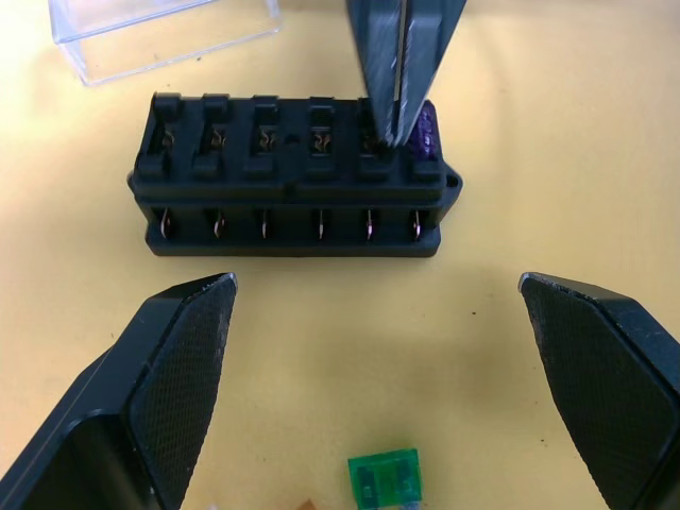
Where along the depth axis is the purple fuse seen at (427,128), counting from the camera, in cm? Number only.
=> 11.1
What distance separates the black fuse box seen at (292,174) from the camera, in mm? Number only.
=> 108
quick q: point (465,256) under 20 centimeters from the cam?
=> yep
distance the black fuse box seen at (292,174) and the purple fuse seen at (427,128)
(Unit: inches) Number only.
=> 1.5
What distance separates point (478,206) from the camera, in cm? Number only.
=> 13.2
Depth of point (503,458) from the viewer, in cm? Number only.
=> 9.9
